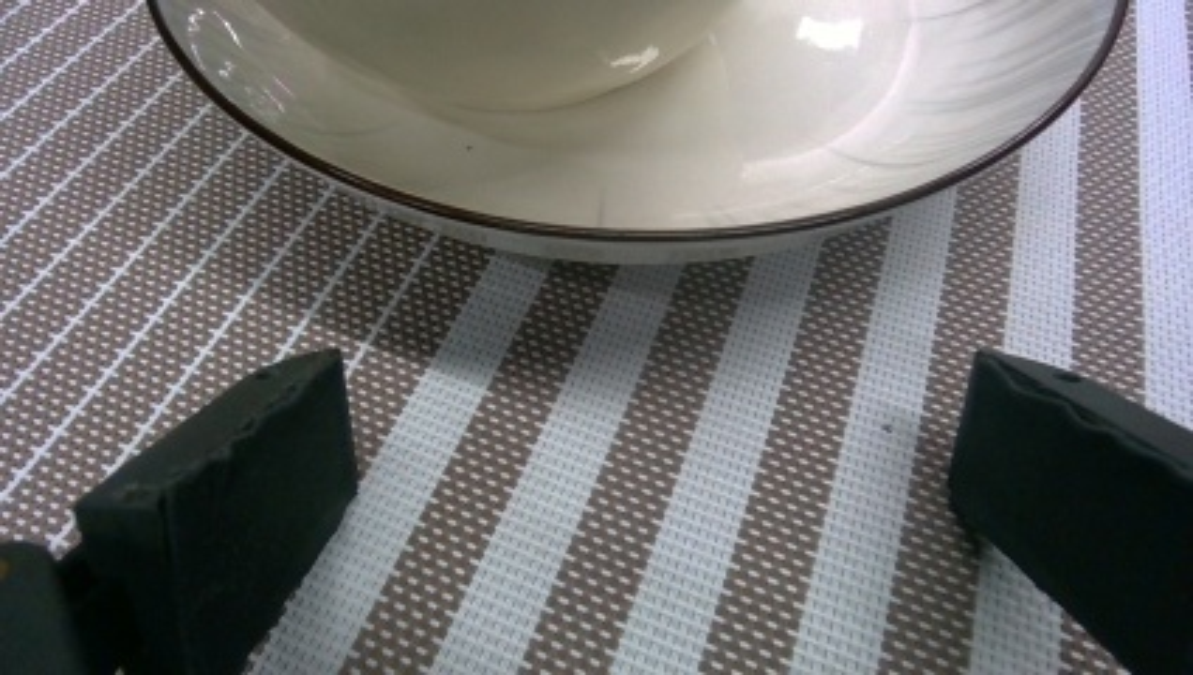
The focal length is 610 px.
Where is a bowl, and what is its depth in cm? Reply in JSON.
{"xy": [839, 105], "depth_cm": 12.1}
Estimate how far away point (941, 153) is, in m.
0.10
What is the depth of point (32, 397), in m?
0.10
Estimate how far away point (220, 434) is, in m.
0.06
